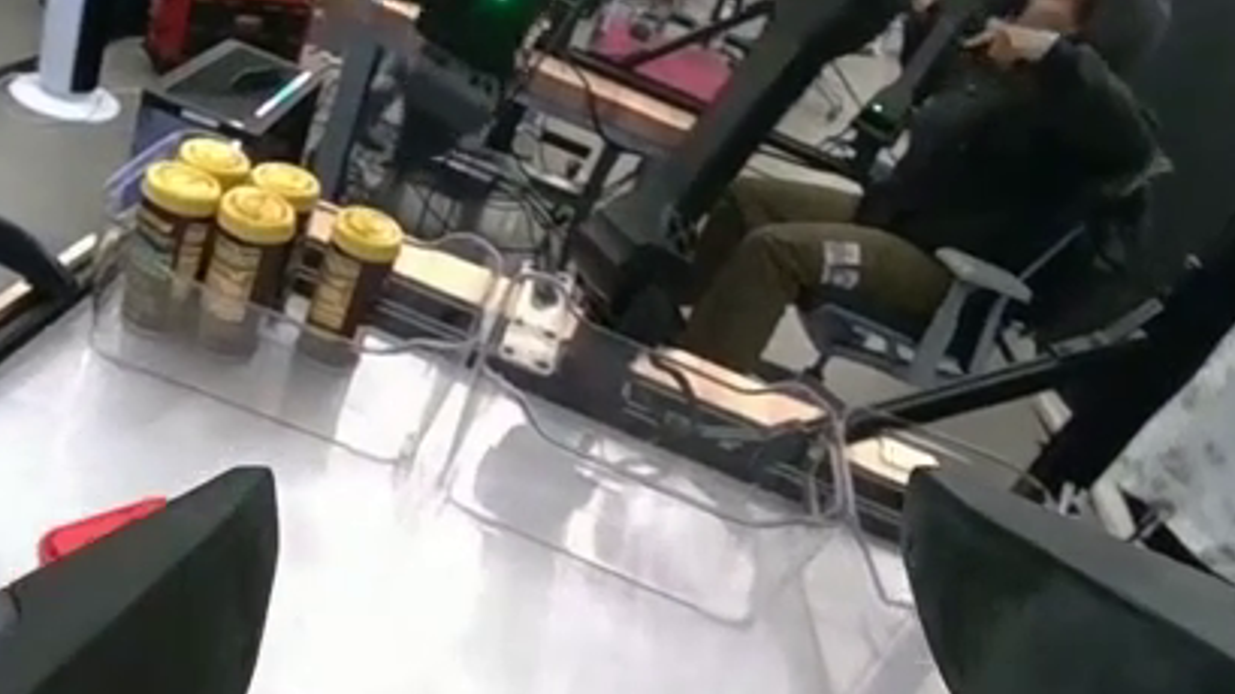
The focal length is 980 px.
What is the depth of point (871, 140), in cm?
187.2
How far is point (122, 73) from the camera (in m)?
3.19
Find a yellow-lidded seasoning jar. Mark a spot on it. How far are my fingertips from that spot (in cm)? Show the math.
Where the fingertips would meet: at (601, 517), depth ≈ 11.0 cm
Yellow-lidded seasoning jar: at (164, 257), depth ≈ 63.8 cm
Ahead = object depth − fingertip depth = 63.8 − 11.0 = 52.8 cm
Right of the fingertips ≈ -23.6 cm
Down from the fingertips ≈ -7.7 cm
Total distance = √(ahead² + right² + down²) = √(52.8² + (-23.6)² + (-7.7)²) = 58.3 cm
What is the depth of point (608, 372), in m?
0.78
